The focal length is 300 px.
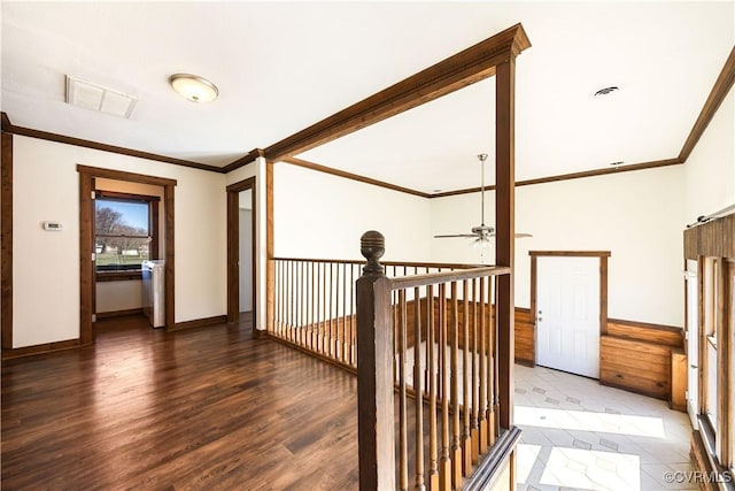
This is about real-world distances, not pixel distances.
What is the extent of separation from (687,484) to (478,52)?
13.7 ft

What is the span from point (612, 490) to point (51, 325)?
5949 millimetres

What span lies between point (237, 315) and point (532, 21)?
4918mm

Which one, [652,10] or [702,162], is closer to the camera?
[652,10]

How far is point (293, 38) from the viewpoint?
5.82 ft

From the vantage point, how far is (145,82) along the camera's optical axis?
224 cm

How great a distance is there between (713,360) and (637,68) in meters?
2.60

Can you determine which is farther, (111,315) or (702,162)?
(111,315)

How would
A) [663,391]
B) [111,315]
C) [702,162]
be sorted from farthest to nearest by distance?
[111,315]
[663,391]
[702,162]

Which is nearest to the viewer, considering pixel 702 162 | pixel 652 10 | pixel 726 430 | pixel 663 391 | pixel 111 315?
pixel 652 10

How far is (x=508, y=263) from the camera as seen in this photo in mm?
1795

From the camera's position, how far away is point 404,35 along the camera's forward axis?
175 centimetres

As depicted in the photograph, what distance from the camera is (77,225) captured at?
3518mm

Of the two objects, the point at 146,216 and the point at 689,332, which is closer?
the point at 689,332

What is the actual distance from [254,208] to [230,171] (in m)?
1.10

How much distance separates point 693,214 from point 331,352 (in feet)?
15.1

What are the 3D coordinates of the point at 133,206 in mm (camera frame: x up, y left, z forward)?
(738, 4417, 5633)

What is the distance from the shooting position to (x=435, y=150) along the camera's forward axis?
3.88 metres

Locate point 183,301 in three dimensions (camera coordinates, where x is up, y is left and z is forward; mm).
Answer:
(-810, 2653, 4289)

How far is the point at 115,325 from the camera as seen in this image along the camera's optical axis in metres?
4.61

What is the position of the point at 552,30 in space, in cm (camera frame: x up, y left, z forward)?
(124, -107, 172)

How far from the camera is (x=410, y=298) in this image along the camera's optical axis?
607 cm

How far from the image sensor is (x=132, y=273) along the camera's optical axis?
5.54 metres
